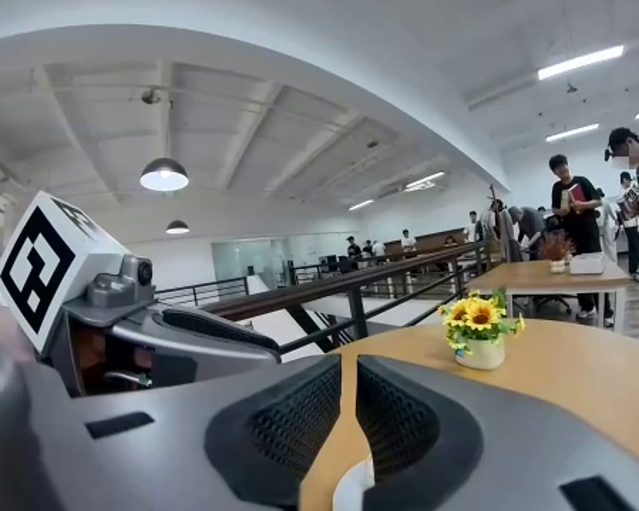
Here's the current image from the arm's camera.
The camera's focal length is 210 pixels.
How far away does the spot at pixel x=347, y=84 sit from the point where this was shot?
Measured from the camera, the spot at pixel x=347, y=84 is 1.16m away.
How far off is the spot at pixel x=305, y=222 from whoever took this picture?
The distance from the camera to the spot at pixel x=305, y=222 is 6.18m.
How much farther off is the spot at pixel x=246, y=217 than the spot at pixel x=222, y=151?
Taking the spot at pixel x=222, y=151 as the reference, the spot at pixel x=246, y=217 is farther away by 1.92m.
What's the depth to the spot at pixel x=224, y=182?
The spot at pixel x=224, y=182 has a depth from the camera of 5.49m.
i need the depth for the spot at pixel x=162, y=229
Looking through the camera, the spot at pixel x=162, y=229 is about 5.06m away.
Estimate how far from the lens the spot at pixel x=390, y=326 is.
From the look of it, the spot at pixel x=390, y=326 is 3.47m from the camera.
